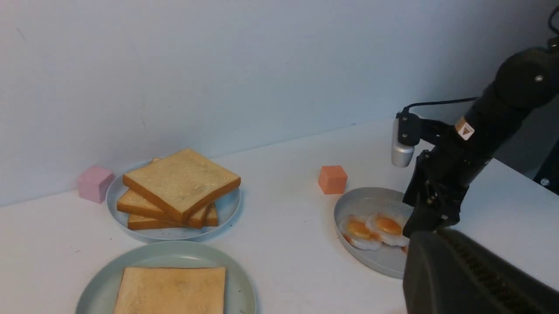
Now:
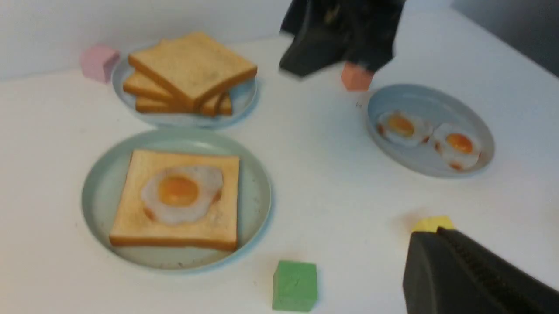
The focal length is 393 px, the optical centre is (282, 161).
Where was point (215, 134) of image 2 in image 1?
[202, 246]
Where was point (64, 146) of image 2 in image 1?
[58, 267]
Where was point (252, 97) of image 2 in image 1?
[237, 206]
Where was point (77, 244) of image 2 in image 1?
out of view
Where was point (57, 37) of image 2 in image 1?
[58, 164]
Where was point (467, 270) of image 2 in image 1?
on the gripper
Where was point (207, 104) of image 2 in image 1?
[194, 217]
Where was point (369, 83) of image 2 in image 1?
[344, 187]
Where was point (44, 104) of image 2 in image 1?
[40, 226]
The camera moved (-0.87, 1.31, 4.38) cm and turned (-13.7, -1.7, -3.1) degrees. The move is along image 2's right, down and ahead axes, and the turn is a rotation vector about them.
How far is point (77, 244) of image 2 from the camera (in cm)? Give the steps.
Same point in image 1: out of view, so can't triangulate
Depth by eye ≈ 37.5 cm
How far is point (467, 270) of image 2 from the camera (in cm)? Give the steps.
Same point in image 1: it moves with the camera, so can't triangulate
Depth by eye ≈ 9.5 cm
